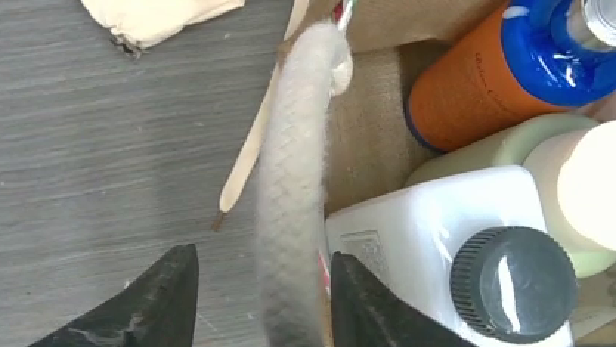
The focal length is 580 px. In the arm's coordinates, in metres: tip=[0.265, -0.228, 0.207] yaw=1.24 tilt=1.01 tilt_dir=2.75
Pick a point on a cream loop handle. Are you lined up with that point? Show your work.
Cream loop handle: pixel (291, 210)
Spot straight below the gripper: (261, 263)
Gap right in the image: about 0.003 m
Gap up in the image: about 0.010 m
Image right, in the arm's axes = (cos(yaw), sin(yaw)) = (cos(1.24), sin(1.24)) = (0.325, 0.946)
Image up, in the arm's axes = (-sin(yaw), cos(yaw)) = (-0.946, 0.325)
Move = gap right * image right + gap up * image up = 0.003 * (0.325, 0.946) + 0.010 * (-0.946, 0.325) = (-0.008, 0.006) m
New position = tip + move = (0.265, -0.228) + (-0.008, 0.006) = (0.257, -0.222) m
Length of the move = sqrt((-0.008)^2 + 0.006^2) = 0.010 m
Lined up (within 0.02 m)? 0.010 < 0.02, so yes
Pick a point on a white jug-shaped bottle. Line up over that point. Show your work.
White jug-shaped bottle: pixel (432, 228)
Spot straight below the gripper: (261, 263)
Gap right in the image: about 0.059 m
Gap up in the image: about 0.013 m
Image right, in the arm's axes = (cos(yaw), sin(yaw)) = (cos(1.24), sin(1.24)) = (0.325, 0.946)
Image up, in the arm's axes = (-sin(yaw), cos(yaw)) = (-0.946, 0.325)
Move = gap right * image right + gap up * image up = 0.059 * (0.325, 0.946) + 0.013 * (-0.946, 0.325) = (0.007, 0.060) m
New position = tip + move = (0.265, -0.228) + (0.007, 0.060) = (0.272, -0.168) m
Length of the move = sqrt(0.007^2 + 0.060^2) = 0.060 m
Lined up already (within 0.02 m)? 0.060 >= 0.02, so no
